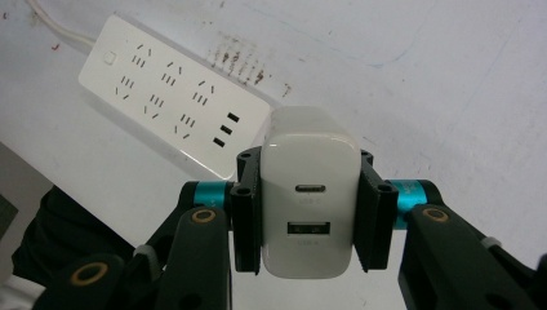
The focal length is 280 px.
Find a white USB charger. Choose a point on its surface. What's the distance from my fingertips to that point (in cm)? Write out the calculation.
Where the fingertips would meet: pixel (295, 171), depth ≈ 11.2 cm
White USB charger: pixel (310, 194), depth ≈ 9.0 cm
Ahead = object depth − fingertip depth = 9.0 − 11.2 = -2.2 cm
Right of the fingertips ≈ 0.3 cm
Down from the fingertips ≈ 0.6 cm
Straight-line distance = √(ahead² + right² + down²) = √((-2.2)² + 0.3² + 0.6²) = 2.3 cm
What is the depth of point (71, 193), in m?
0.341
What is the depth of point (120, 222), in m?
0.326
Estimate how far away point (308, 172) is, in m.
0.088
